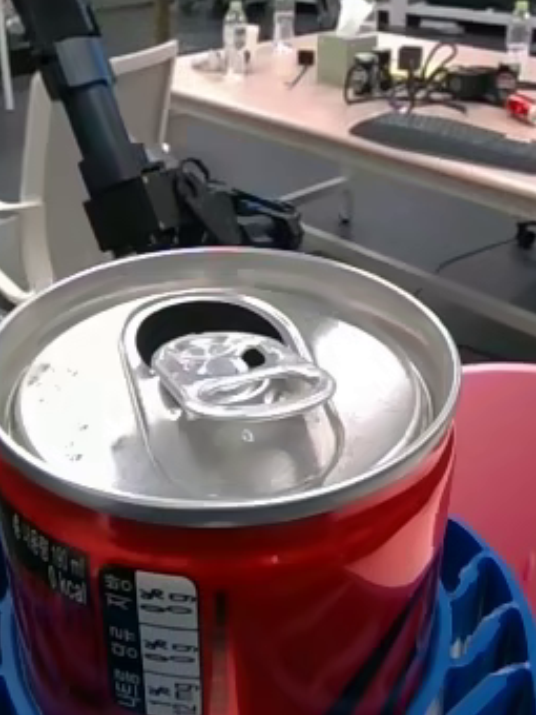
<question>What's the depth of the spot at pixel (13, 135) in this frame (metres)?</question>
<answer>4.22</answer>
<question>What's the depth of the spot at pixel (207, 99) in this frame (metres)?</question>
<answer>2.02</answer>
<question>What's the depth of the spot at pixel (488, 135) in this frame (metres)?</question>
<answer>1.69</answer>
